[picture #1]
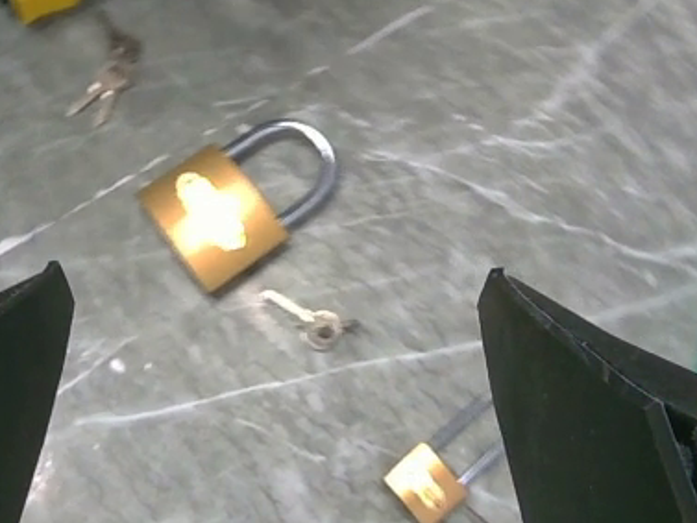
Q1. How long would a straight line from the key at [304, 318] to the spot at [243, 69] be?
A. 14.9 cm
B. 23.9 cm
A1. A

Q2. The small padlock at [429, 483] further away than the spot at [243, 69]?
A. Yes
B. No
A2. B

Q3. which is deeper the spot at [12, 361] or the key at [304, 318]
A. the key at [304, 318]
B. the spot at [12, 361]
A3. A

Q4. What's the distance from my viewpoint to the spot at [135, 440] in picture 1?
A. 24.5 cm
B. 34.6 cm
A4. B

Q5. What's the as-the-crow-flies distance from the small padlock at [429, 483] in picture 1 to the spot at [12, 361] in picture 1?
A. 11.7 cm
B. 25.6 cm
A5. B

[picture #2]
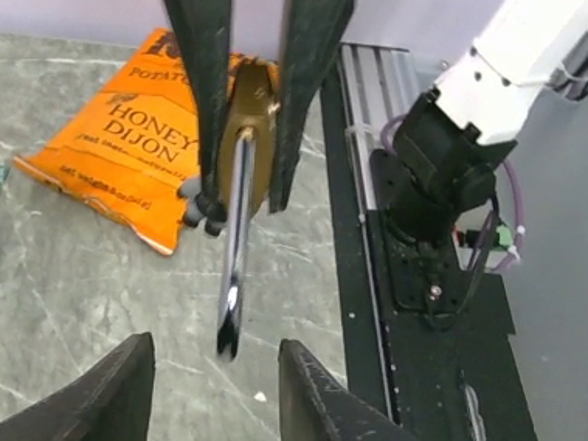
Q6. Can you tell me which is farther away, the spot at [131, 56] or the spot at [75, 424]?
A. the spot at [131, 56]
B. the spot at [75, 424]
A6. A

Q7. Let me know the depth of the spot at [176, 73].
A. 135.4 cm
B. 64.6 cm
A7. B

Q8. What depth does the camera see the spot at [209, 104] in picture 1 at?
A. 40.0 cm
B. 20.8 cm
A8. A

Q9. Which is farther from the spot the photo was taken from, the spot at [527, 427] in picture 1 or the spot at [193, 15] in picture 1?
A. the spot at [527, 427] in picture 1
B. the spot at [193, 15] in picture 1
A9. B

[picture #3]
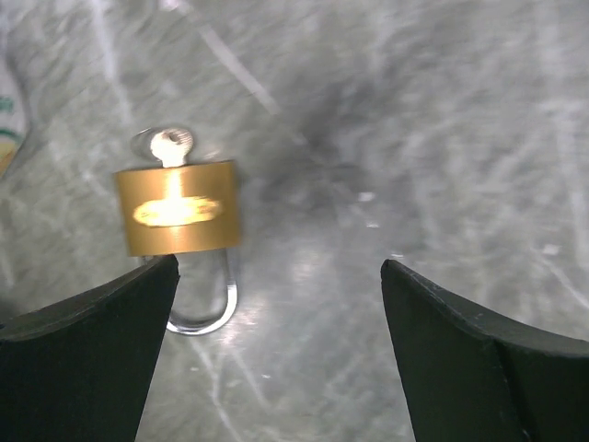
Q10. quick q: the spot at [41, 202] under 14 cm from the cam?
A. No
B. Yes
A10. A

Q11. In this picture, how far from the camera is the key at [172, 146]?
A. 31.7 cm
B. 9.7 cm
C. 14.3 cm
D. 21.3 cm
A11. D

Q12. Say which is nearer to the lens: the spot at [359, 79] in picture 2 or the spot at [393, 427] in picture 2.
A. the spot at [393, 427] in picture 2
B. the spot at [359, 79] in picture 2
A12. A

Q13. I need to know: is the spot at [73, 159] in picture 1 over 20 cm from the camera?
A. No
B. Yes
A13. B

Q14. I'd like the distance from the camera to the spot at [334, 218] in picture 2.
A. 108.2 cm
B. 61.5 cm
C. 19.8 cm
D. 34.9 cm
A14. B

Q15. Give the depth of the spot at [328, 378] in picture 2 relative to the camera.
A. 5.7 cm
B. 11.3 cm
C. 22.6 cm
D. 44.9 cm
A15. B

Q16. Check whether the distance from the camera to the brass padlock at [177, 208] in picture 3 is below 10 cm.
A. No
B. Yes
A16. A

